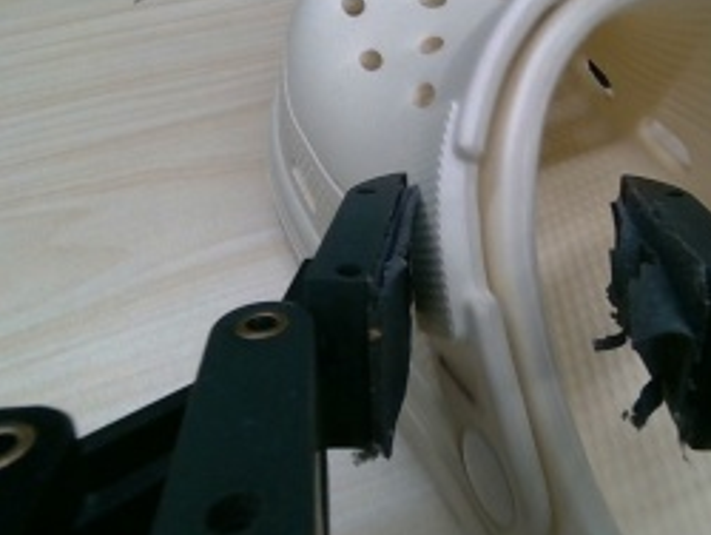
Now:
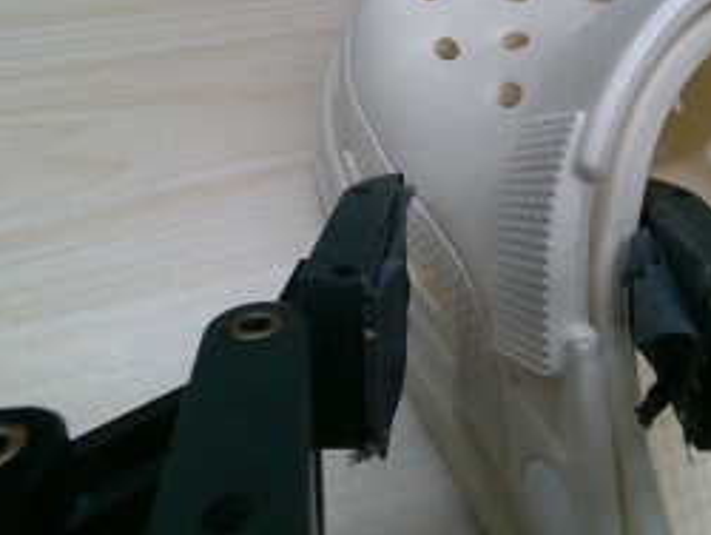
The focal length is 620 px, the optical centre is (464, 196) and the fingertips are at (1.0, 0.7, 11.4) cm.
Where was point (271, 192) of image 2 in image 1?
[274, 266]
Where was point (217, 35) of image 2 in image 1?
[211, 104]
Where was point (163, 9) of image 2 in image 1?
[156, 82]
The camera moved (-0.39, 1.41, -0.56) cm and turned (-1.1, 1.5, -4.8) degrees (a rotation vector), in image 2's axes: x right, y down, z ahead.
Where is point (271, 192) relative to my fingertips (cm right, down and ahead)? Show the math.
In image 1: (274, 266)
Lens distortion: small
Without the rotation = (274, 266) rotated by (1.1, -1.5, 4.8) degrees = (252, 238)
Shift in y = 238 - 192 = 46 px
Pixels from centre = 238 - 196 = 42 px
Depth = (focal length * move down - pixels from centre * move ahead) / shift = (620 * 1.41 - 42 * (-0.56)) / 46 = (874.2 - (-23.52)) / 46 = 897.72 / 46 = 19.5 cm
Right of the camera = (x - centre x) * depth / focal length = (271 - 464) * 19.5 / 620 = -6.1 cm
Down from the camera = (y - centre y) * depth / focal length = (192 - 196) * 19.5 / 620 = -0.1 cm
Offset = (right, down, depth) - fingertips = (-6.1, -0.1, 19.5) - (1.0, 0.7, 11.4) = (-7.1, -0.8, 8.1) cm
Between the fingers? no
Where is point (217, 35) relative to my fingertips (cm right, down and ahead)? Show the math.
In image 1: (211, 104)
Lens distortion: small
Without the rotation = (211, 104) rotated by (1.1, -1.5, 4.8) degrees = (200, 69)
Shift in y = 69 - 35 = 34 px
Pixels from centre = 69 - 196 = -127 px
Depth = (focal length * move down - pixels from centre * move ahead) / shift = (620 * 1.41 - (-127) * (-0.56)) / 34 = (874.2 - 71.12) / 34 = 803.08 / 34 = 23.6 cm
Right of the camera = (x - centre x) * depth / focal length = (217 - 464) * 23.6 / 620 = -9.4 cm
Down from the camera = (y - centre y) * depth / focal length = (35 - 196) * 23.6 / 620 = -6.1 cm
Offset = (right, down, depth) - fingertips = (-9.4, -6.1, 23.6) - (1.0, 0.7, 11.4) = (-10.4, -6.8, 12.2) cm
Between the fingers? no
